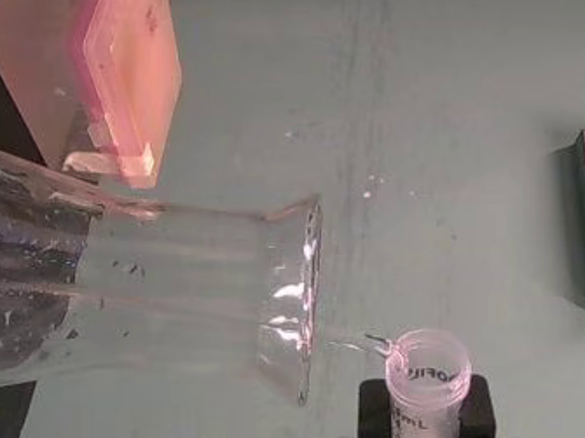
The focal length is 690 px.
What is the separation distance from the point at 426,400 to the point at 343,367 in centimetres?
64.9

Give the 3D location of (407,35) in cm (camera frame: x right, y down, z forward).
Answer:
(17.1, -27.3, 99.7)

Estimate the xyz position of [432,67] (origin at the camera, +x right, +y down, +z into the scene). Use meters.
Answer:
(0.202, -0.221, 0.972)

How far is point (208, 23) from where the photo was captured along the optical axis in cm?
100.1

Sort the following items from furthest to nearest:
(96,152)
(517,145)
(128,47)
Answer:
(517,145)
(96,152)
(128,47)

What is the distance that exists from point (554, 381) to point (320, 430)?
270 millimetres

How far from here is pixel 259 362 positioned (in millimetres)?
135

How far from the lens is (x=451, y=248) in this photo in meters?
0.84

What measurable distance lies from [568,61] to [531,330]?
0.43 metres

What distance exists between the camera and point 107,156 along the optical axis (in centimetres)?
37.1

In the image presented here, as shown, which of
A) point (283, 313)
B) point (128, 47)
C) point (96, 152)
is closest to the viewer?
point (283, 313)

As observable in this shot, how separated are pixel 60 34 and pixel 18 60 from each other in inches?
1.04

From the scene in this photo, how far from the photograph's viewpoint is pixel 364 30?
1.00 metres

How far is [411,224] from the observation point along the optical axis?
2.815 feet

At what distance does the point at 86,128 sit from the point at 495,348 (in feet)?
1.91

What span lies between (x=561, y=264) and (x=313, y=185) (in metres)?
0.33

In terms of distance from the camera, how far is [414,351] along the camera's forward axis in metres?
0.15

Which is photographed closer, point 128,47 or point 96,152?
point 128,47

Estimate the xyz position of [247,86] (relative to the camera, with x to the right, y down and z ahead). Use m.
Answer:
(-0.061, -0.183, 0.950)

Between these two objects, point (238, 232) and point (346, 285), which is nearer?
point (238, 232)

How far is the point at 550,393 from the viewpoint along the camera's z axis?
762 mm

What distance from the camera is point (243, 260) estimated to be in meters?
0.13

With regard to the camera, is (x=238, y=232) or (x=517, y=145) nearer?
(x=238, y=232)
